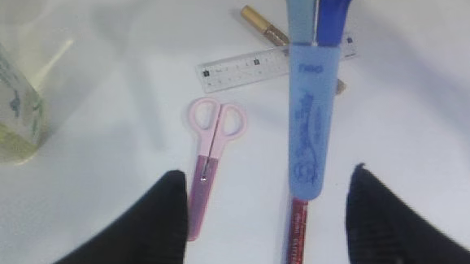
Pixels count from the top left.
(1) Should the pink scissors located at (214, 136) go left or right, in this view, to end up in line with the gripper?
Options: right | left
Solution: right
(2) Is the ruler located at (248, 68) located at a straight-line distance of at most 18 cm from the gripper's fingertips?
Options: No | Yes
Solution: No
(3) right or left: where does the blue scissors located at (313, 64) have to go to get to the pink scissors located at (214, 136)?
Options: right | left
Solution: left
